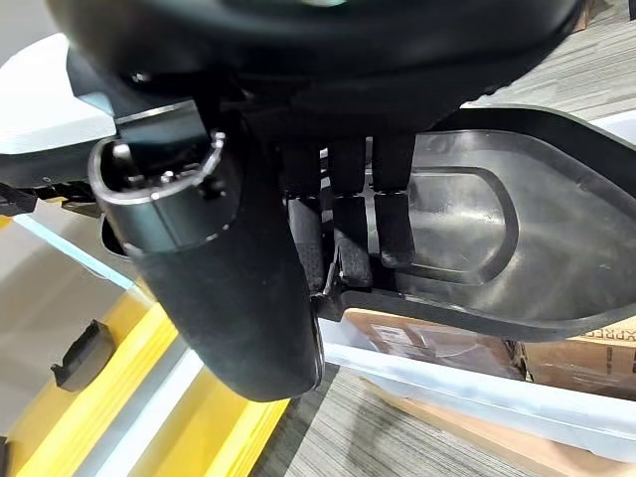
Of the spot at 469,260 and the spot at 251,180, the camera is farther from the spot at 469,260.
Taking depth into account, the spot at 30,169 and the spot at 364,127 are 167 mm apart.
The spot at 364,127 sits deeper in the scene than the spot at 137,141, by 23 mm.
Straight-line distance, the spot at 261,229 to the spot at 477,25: 51 mm.
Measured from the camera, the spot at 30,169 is 147 mm away.
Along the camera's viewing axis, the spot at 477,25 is 44 mm out.
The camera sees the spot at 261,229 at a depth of 66 mm.
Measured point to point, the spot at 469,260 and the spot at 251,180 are 126 mm apart.
